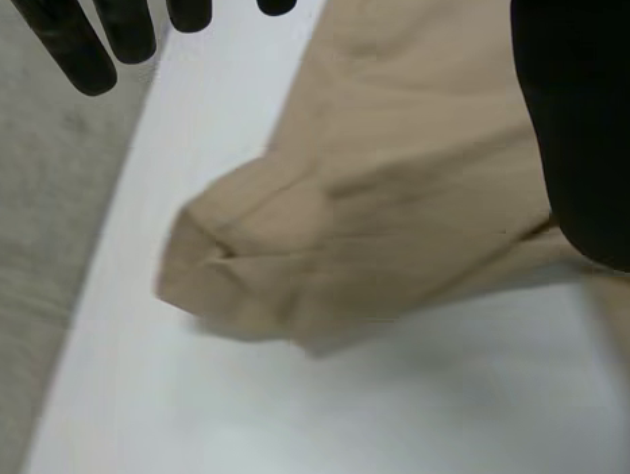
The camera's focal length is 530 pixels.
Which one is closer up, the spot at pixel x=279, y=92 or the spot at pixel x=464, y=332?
the spot at pixel x=464, y=332
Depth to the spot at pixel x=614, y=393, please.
roughly 20.3 cm
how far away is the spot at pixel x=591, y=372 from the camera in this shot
roughly 21.0 cm
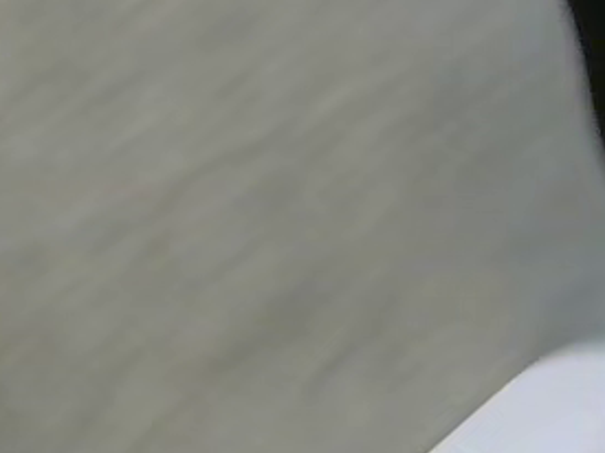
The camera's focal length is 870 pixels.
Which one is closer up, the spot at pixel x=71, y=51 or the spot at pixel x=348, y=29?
the spot at pixel x=71, y=51
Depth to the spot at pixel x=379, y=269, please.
roughly 79.5 cm
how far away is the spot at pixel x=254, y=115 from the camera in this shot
roughly 74.3 cm
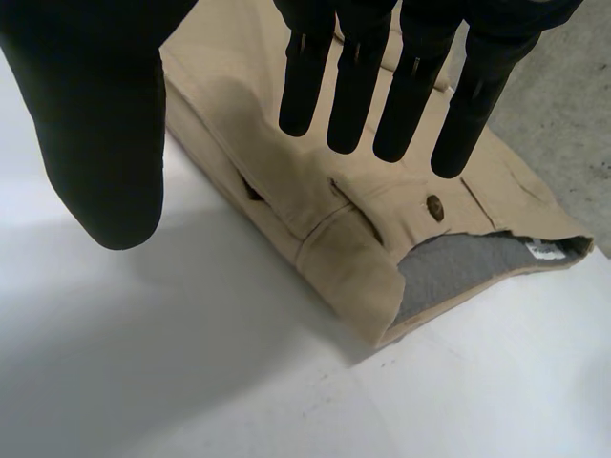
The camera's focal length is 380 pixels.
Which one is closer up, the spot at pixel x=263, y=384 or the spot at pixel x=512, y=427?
the spot at pixel x=263, y=384
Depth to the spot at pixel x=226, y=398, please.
roughly 12.1 cm
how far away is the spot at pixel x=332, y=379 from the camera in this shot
roughly 14.6 cm
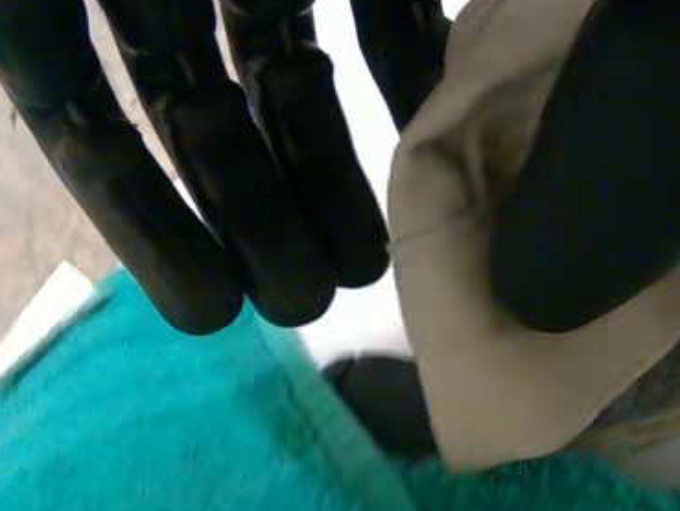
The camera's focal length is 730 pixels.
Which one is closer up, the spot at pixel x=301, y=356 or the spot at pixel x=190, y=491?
the spot at pixel x=190, y=491
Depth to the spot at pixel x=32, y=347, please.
roughly 23.5 cm
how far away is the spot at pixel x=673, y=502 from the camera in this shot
roughly 10.2 cm
